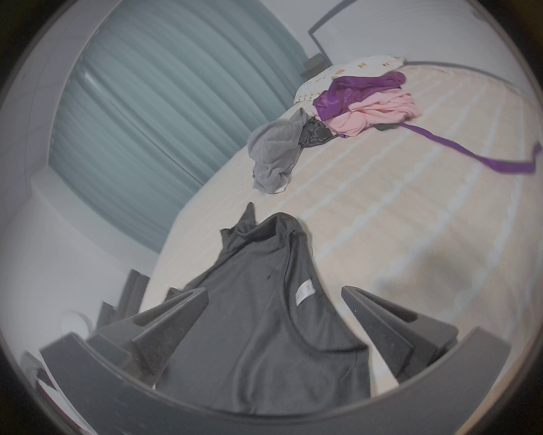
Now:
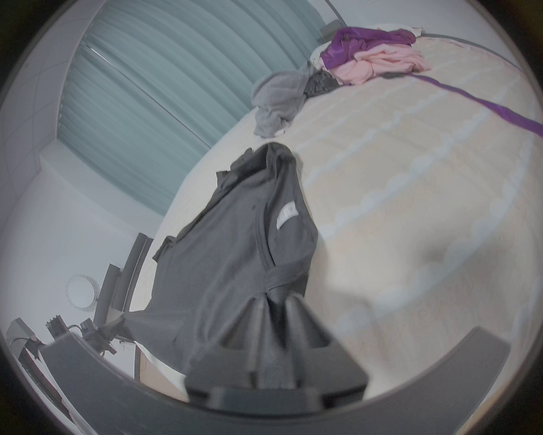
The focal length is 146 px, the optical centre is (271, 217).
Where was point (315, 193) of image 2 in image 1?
[329, 272]
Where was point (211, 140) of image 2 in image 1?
[201, 175]
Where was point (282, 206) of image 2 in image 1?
[299, 282]
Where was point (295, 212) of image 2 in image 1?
[313, 291]
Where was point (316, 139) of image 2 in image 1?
[321, 207]
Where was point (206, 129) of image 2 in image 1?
[197, 166]
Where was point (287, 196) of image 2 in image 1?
[302, 271]
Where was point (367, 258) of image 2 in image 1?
hidden
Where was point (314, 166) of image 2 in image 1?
[323, 241]
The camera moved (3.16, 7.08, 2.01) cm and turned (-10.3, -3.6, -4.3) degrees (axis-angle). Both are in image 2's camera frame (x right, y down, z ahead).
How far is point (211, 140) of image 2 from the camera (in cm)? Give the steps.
Same point in image 1: (201, 175)
Lens distortion: too large to triangulate
Depth by eye ≈ 142.5 cm
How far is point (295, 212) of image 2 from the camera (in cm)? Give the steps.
Same point in image 1: (313, 291)
Lens distortion: too large to triangulate
Depth by eye ≈ 16.3 cm
